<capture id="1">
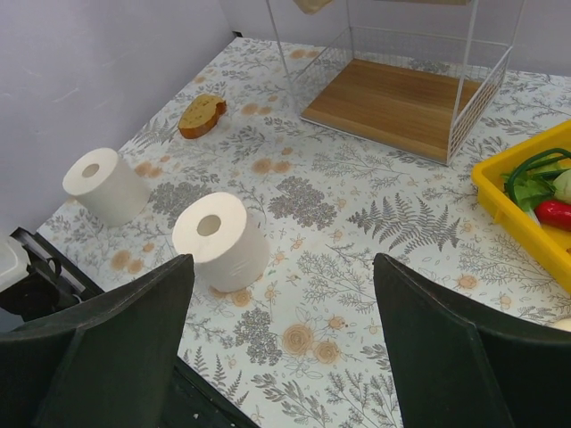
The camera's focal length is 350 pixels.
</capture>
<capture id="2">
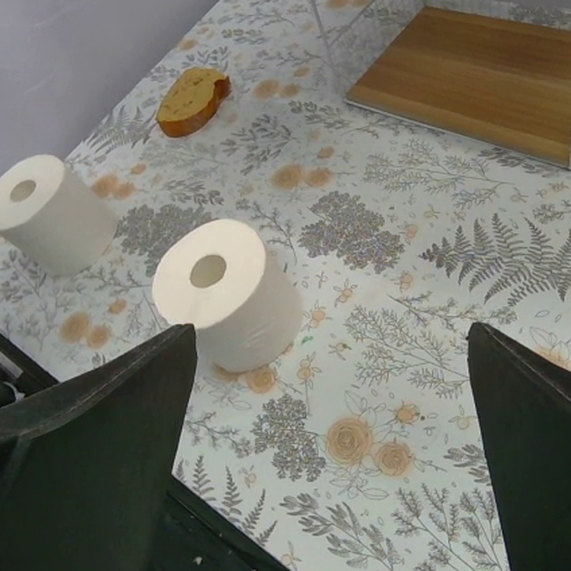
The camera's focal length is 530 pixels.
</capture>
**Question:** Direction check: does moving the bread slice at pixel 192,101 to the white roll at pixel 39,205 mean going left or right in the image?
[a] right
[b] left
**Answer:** b

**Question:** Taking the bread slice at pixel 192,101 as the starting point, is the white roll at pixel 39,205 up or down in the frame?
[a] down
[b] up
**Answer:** a

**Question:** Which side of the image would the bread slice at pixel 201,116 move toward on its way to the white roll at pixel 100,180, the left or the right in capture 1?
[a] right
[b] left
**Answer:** b

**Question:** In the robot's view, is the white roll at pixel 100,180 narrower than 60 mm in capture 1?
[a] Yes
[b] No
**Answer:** b

